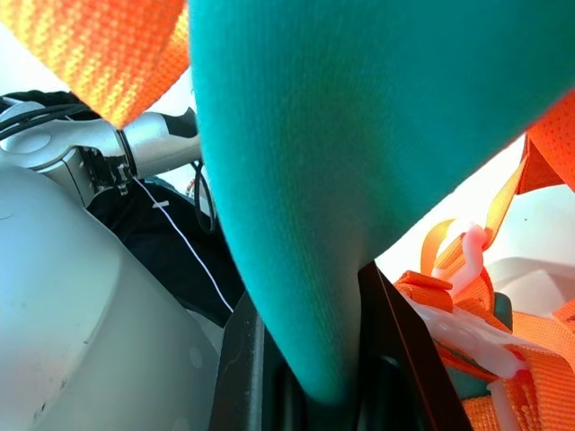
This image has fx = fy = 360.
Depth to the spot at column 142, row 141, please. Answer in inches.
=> Roughly 13.6 in
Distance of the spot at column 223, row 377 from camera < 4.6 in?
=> Yes
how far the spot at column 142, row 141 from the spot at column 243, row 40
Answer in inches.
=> Roughly 13.1 in
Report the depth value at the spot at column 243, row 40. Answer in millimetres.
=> Roughly 46 mm
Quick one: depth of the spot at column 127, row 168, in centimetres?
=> Roughly 34.4 cm
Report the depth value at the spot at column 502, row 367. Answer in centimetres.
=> Roughly 10.2 cm
